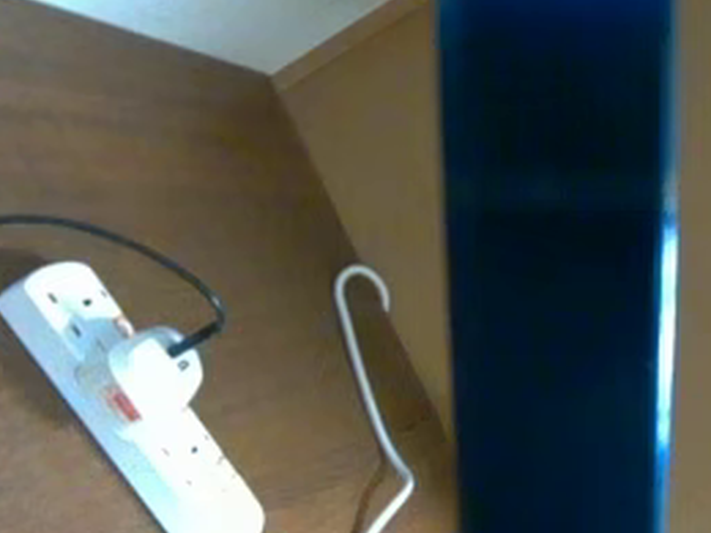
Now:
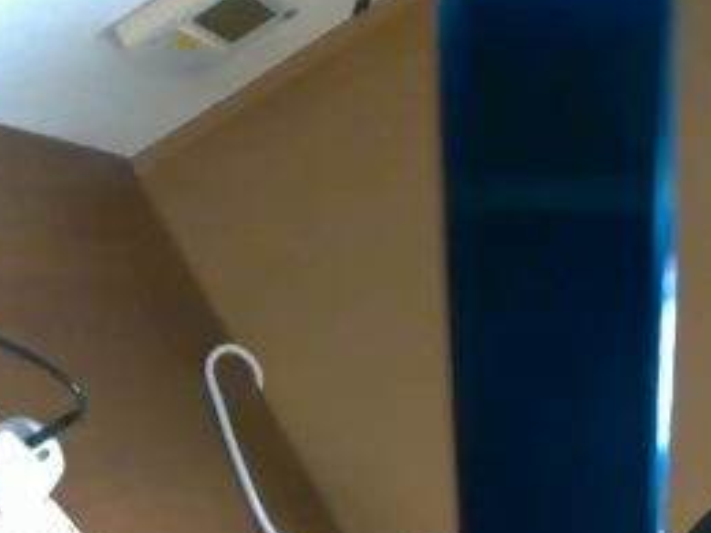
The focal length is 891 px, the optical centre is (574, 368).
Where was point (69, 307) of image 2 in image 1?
[211, 221]
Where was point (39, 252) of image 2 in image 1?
[184, 166]
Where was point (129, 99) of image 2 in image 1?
[273, 15]
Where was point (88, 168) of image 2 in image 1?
[232, 84]
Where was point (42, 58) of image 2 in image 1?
out of view
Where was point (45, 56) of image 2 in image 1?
out of view
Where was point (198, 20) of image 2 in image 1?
out of view
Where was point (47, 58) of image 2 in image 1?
out of view
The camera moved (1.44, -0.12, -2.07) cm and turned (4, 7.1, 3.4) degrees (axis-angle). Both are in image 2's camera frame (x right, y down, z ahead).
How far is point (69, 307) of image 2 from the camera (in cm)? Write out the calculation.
Same point in image 1: (211, 221)
Lens distortion: small
With the camera's turn undone = (211, 221) rotated by (-4, -7.1, -3.4) degrees = (72, 303)
Shift in y = 303 - 307 = -4 px, too small to triangulate
Estimated depth ≈ 70.9 cm
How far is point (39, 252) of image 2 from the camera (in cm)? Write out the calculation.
Same point in image 1: (184, 166)
Lens distortion: small
With the camera's turn undone = (184, 166) rotated by (-4, -7.1, -3.4) degrees = (40, 247)
Shift in y = 247 - 252 = -5 px, too small to triangulate
Estimated depth ≈ 70.9 cm
